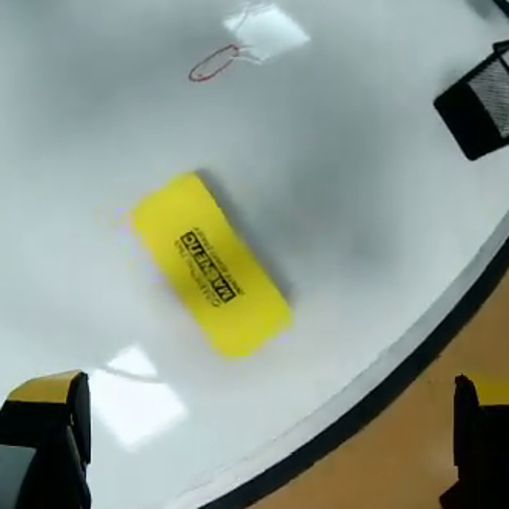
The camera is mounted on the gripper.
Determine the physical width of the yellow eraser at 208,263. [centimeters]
About 5 centimeters.
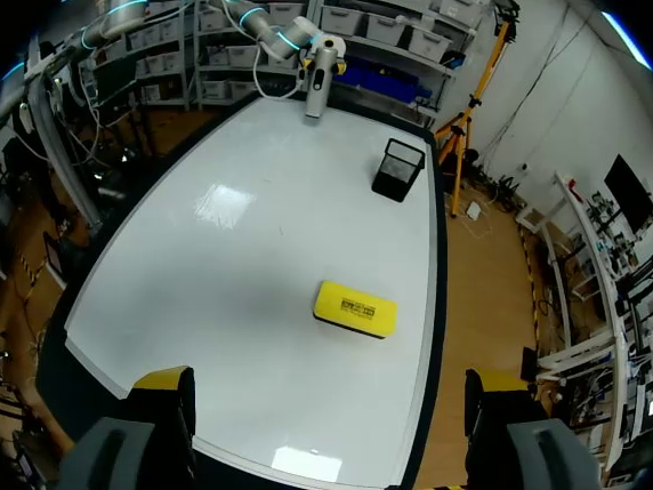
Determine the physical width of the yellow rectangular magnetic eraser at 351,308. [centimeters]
About 5 centimeters.
